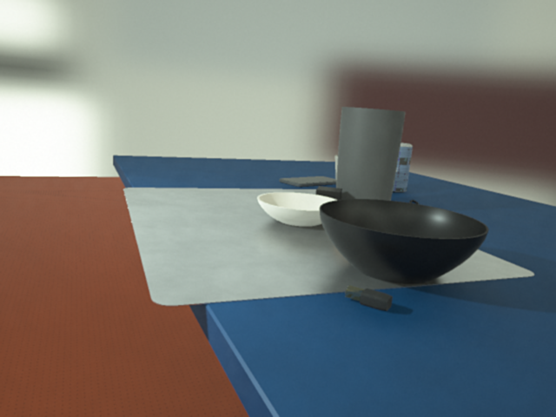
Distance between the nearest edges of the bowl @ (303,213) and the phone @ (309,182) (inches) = 10.3
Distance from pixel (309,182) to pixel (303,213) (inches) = 16.2
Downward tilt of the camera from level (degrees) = 12
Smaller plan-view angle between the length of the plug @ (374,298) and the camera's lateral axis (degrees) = 32
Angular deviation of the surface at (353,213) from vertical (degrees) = 26
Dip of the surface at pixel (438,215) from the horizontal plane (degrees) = 74
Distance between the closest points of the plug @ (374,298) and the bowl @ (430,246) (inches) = 1.3
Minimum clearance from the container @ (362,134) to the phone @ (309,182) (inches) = 6.5
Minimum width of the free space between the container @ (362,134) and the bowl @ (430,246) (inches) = 7.5
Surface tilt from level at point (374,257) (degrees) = 54
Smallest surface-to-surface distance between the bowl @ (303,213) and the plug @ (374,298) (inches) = 8.4
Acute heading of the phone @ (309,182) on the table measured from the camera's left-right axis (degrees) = 41
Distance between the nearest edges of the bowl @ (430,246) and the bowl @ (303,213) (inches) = 2.6
